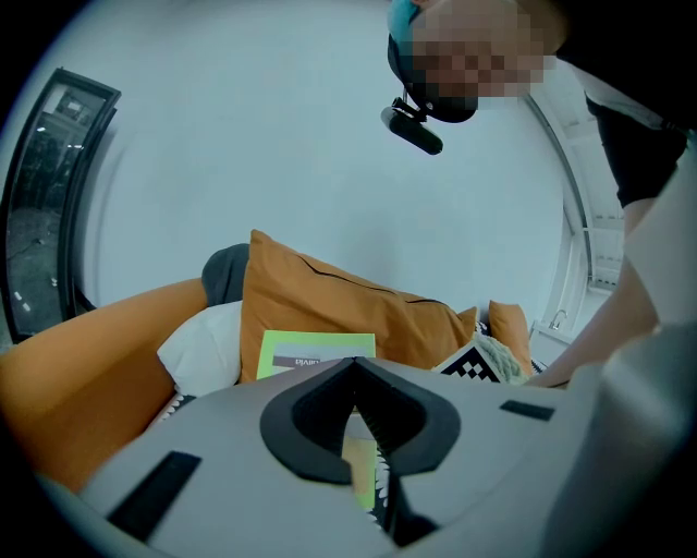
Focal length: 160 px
Does the camera see point (484,178) at a greater distance than point (237,157)? yes
Pick the farther one: point (379,287) or point (198,251). point (198,251)
Next, the distance between point (419,315) and point (198,251). 63.1 cm
If I'm looking through this camera, how far away is point (267,225)? 43.5 cm
Quick one: depth of point (330,249)? 48.4 cm
